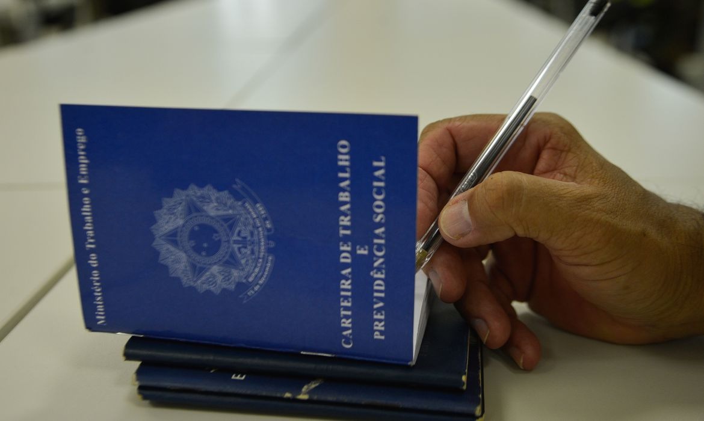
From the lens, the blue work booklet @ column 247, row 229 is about three hundred seventy-nine millimetres away.
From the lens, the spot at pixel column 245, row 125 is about three hundred seventy millimetres away.
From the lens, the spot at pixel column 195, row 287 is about three hundred ninety-two millimetres away.
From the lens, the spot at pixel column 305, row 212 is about three hundred seventy-three millimetres away.
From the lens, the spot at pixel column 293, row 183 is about three hundred seventy-two millimetres away.
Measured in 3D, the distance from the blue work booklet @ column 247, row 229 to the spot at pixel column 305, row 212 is twenty-four millimetres.
